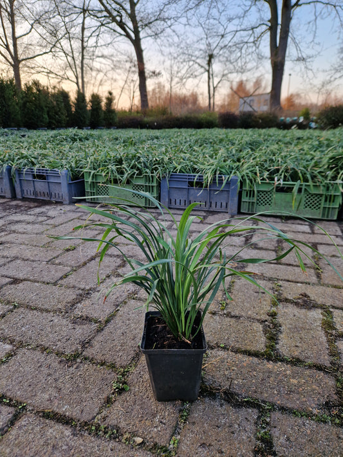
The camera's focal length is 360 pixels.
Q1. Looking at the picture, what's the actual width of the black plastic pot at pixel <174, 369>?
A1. 10.4 cm.

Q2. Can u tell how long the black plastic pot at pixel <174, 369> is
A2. 15.4 cm.

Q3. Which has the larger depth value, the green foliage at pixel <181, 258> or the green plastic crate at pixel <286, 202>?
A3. The green plastic crate.

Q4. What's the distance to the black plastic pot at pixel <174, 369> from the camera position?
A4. 56.2 cm.

